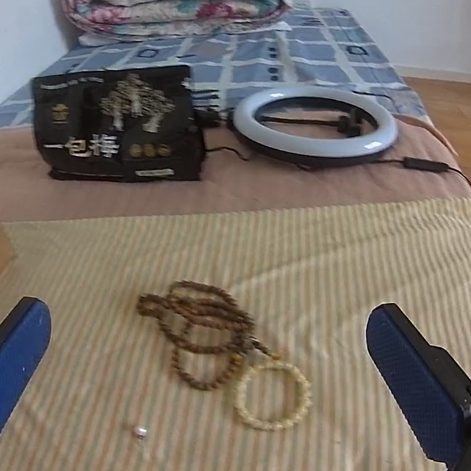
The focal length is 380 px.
### Would a gripper starting at the right edge of the image have more or less risk of hitting the black snack bag near [114, 123] than one at the left edge? Format: JSON
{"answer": "less"}

### Which direction of camera yaw, right or left, would bring the black snack bag near [114, 123] closer to the middle of the image? Format: JSON
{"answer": "left"}

